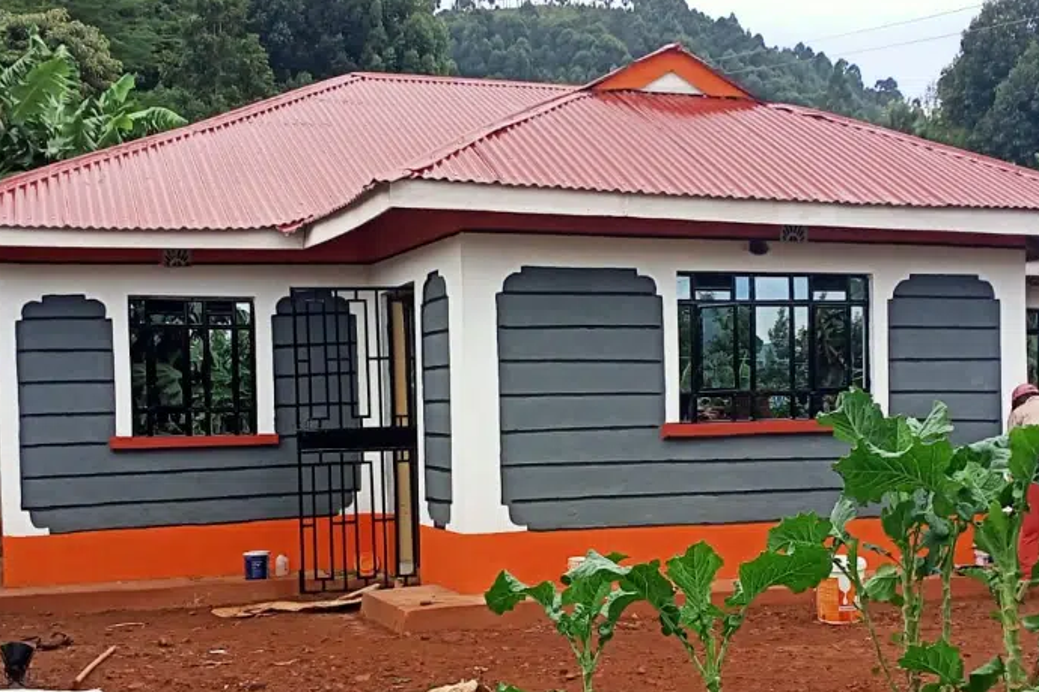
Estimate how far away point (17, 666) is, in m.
7.738
